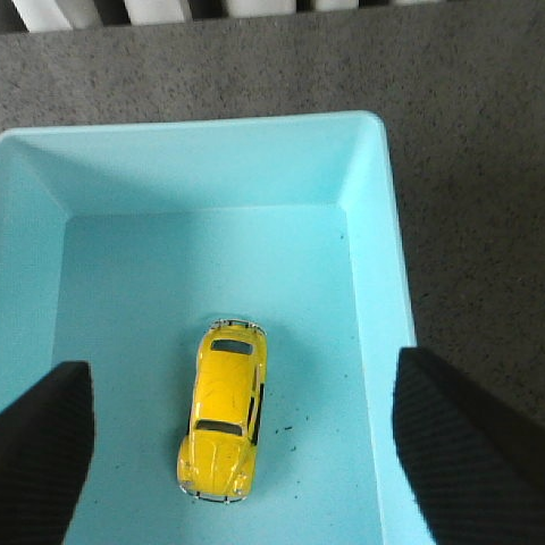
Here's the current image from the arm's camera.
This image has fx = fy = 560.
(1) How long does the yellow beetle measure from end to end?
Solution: 114 millimetres
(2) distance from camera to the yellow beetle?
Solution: 340 millimetres
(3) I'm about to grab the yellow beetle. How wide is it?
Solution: 43 millimetres
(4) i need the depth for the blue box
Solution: 324 millimetres
